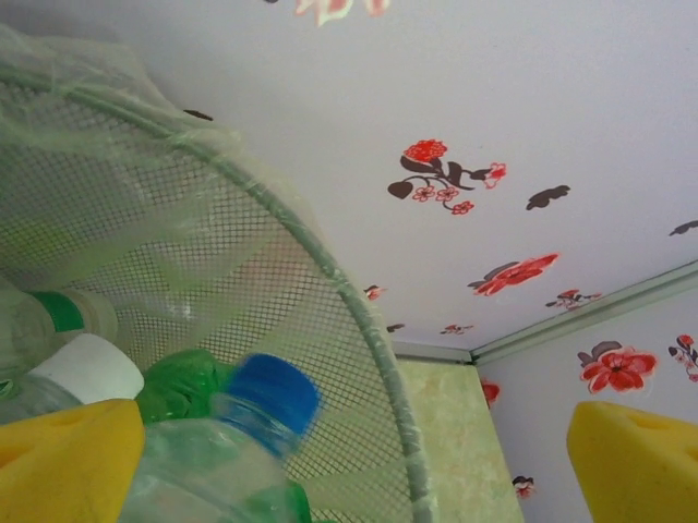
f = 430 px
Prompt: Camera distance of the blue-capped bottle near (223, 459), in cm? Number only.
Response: 12.2

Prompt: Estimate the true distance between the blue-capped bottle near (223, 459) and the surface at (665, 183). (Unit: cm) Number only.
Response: 49.6

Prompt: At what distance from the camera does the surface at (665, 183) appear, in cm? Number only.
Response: 43.4

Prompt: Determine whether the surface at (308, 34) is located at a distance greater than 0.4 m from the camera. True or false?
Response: false

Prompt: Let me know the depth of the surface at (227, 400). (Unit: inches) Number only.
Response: 5.3

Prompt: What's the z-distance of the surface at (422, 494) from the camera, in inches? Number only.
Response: 6.7

